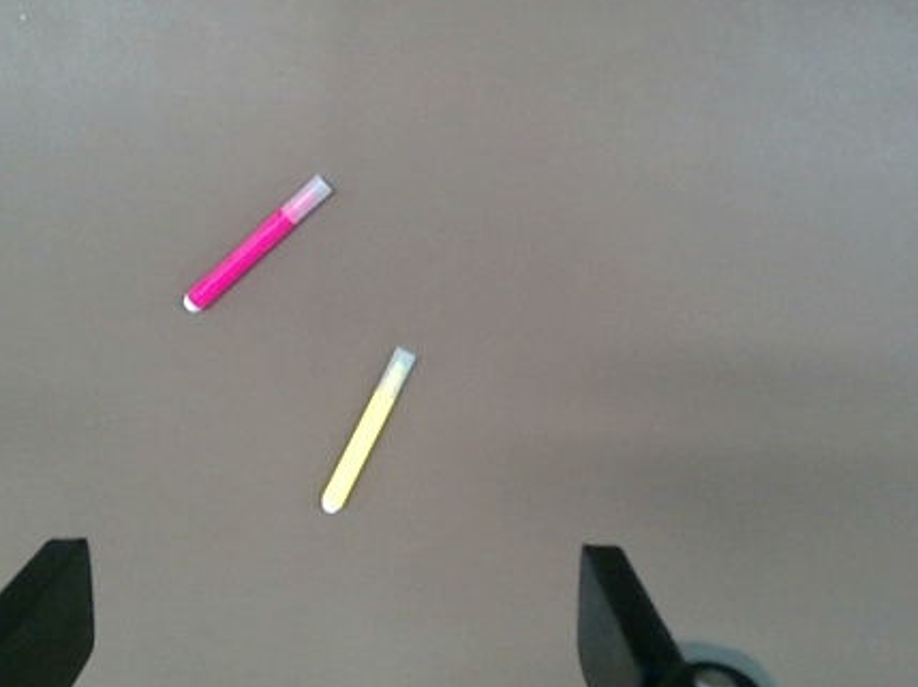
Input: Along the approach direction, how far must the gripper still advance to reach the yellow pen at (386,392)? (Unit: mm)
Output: 432
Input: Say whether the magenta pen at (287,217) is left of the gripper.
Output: yes
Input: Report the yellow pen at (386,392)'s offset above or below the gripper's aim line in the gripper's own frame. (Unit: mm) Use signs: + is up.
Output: -85
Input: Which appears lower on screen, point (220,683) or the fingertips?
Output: point (220,683)
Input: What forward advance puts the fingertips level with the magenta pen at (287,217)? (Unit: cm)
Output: 43
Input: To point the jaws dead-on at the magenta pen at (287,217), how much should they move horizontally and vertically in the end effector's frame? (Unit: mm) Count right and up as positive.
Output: (-63, 42)
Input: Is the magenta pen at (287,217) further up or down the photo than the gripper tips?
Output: up
